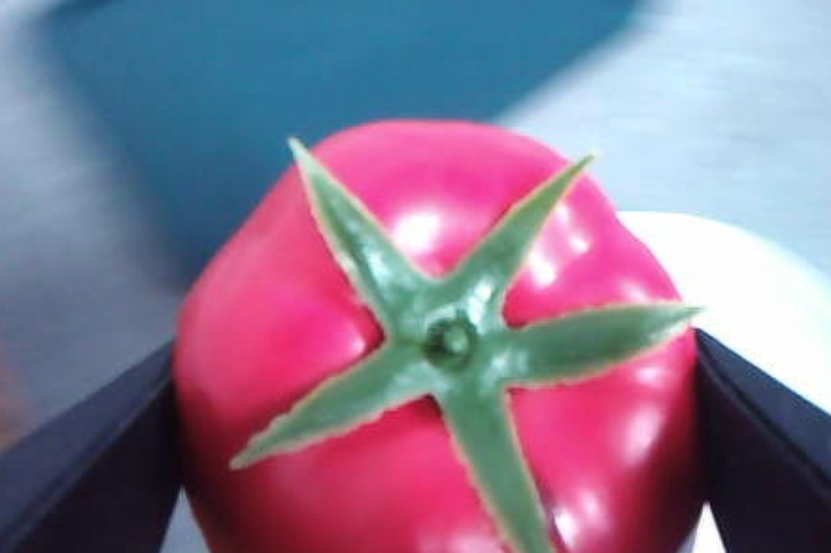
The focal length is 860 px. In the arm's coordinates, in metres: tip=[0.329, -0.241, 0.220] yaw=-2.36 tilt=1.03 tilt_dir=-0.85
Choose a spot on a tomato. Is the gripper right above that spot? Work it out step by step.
Tomato: pixel (439, 455)
Going straight down, the gripper lands at: (449, 358)
Gap right in the picture ~ -0.003 m
Gap up in the picture ~ -0.018 m
Picture right, in the arm's axes = (cos(yaw), sin(yaw)) = (cos(-2.36), sin(-2.36)) = (-0.710, -0.704)
Picture up, in the arm's axes = (-sin(yaw), cos(yaw)) = (0.704, -0.710)
Move = gap right * picture right + gap up * picture up = -0.003 * (-0.710, -0.704) + (-0.018) * (0.704, -0.710) = (-0.011, 0.015) m
Target = tip + move = (0.329, -0.241) + (-0.011, 0.015) = (0.318, -0.226) m
Length of the move = sqrt((-0.011)**2 + 0.015**2) = 0.019 m
Lined up (within 0.02 m)? 0.019 < 0.02, so yes
